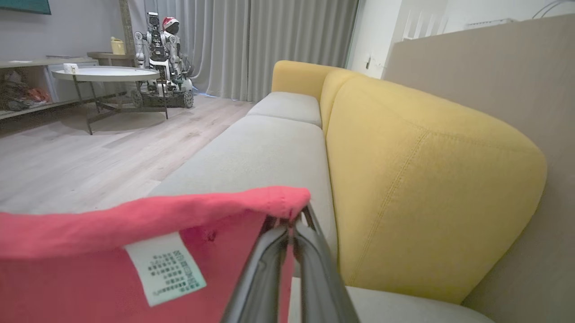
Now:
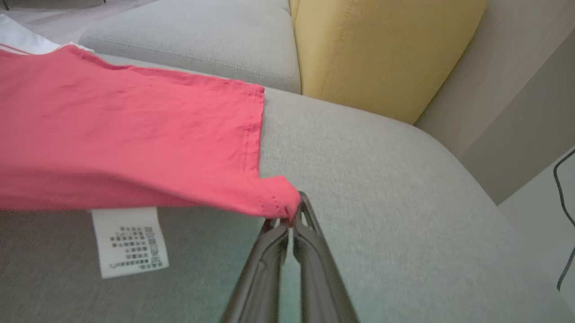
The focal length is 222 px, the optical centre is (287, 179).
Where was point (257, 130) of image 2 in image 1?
out of view
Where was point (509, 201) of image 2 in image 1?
out of view
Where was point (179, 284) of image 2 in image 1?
out of view
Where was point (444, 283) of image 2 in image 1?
out of view
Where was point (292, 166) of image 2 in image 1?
out of view
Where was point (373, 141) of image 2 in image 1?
out of view
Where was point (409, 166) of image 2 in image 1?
out of view
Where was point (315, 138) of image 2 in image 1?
out of view
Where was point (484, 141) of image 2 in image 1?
out of view
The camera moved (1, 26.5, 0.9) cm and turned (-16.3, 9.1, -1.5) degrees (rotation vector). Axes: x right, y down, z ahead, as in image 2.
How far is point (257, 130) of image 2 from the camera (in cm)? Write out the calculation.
Match in image 1: out of view, so can't triangulate
Depth by eye ≈ 25.6 cm
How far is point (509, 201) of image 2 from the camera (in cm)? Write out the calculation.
Match in image 1: out of view, so can't triangulate
Depth by eye ≈ 56.9 cm
